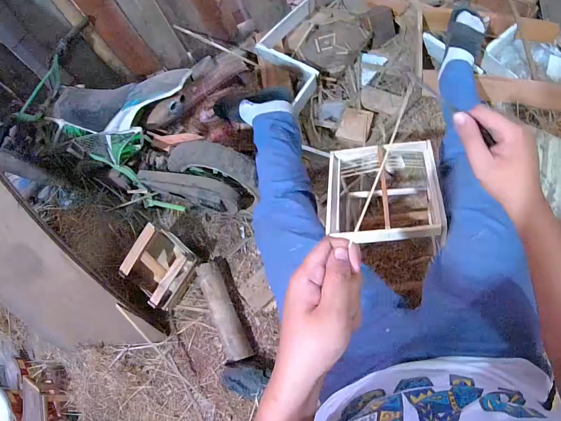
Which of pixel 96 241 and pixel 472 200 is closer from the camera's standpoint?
pixel 472 200

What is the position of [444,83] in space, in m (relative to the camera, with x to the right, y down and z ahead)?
(0.455, -0.369, 0.817)

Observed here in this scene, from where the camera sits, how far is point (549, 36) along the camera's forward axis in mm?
885

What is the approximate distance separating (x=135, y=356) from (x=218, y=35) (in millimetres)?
1307

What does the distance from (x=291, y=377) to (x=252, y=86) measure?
44.23 inches

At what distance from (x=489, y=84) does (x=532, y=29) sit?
0.448 metres

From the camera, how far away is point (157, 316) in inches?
41.84

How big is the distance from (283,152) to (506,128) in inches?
24.70

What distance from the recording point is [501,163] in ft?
0.927

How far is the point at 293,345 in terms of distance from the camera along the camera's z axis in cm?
26.9

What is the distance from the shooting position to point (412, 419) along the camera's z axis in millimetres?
247

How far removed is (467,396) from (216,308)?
0.782 metres

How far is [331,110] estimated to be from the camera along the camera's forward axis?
1.097m

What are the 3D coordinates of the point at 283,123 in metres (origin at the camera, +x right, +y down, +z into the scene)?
(0.003, -0.252, 0.953)

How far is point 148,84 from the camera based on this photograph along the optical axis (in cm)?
68.3

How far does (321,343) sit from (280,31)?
116.4cm

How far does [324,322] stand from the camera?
10.37 inches

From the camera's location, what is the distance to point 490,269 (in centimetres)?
44.9

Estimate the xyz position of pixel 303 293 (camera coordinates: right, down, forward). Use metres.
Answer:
(0.018, 0.069, 0.275)
